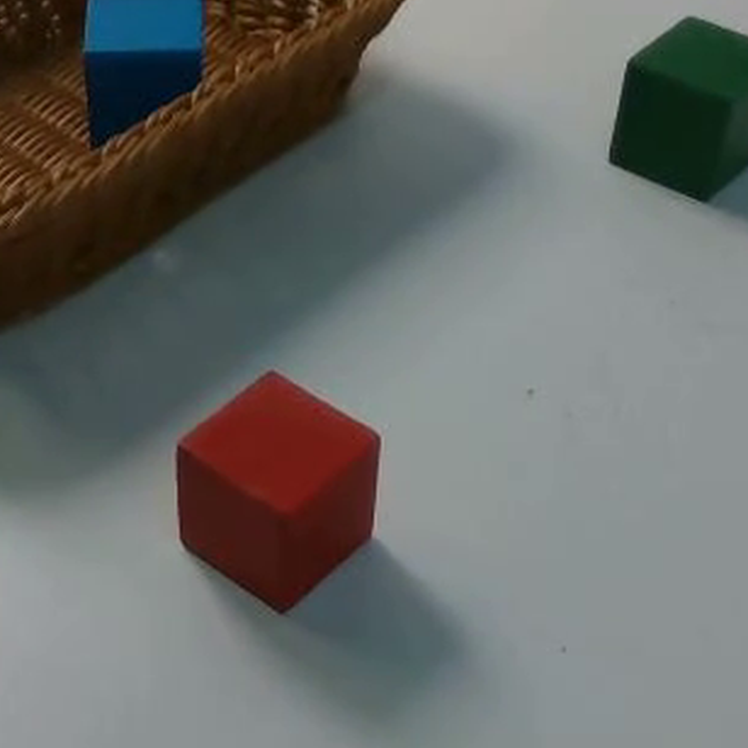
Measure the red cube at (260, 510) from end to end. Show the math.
True size ≈ 6.7 cm
Endpoints: (221, 569), (331, 406)
Size in pixels = √((331 − 221)² + (569 − 406)²) = 197 px
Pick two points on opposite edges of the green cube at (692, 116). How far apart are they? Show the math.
True size ≈ 6.9 cm
Endpoints: (668, 185), (724, 30)
Size in pixels = √((724 − 668)² + (185 − 30)²) = 165 px
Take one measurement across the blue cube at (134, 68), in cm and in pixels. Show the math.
True size ≈ 5.0 cm
Endpoints: (86, 68), (202, 68)
Size in pixels = 202 − 86 = 116 px
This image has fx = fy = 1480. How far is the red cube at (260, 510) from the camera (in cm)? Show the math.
Depth = focal length × true size / size in pixels = 1480 × 6.7 / 197 = 50.3 cm
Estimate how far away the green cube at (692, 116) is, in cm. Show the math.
Depth = focal length × true size / size in pixels = 1480 × 6.9 / 165 = 61.9 cm
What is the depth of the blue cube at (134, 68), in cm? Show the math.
Depth = focal length × true size / size in pixels = 1480 × 5.0 / 116 = 63.8 cm
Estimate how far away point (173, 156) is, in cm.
60.0
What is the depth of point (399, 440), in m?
0.560
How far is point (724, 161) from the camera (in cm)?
64.1
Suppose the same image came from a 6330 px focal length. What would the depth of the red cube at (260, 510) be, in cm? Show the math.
Depth = focal length × true size / size in pixels = 6330 × 6.7 / 197 = 215.3 cm
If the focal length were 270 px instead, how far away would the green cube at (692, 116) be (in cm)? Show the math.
Depth = focal length × true size / size in pixels = 270 × 6.9 / 165 = 11.3 cm
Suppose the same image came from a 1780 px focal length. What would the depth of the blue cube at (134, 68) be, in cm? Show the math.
Depth = focal length × true size / size in pixels = 1780 × 5.0 / 116 = 76.7 cm
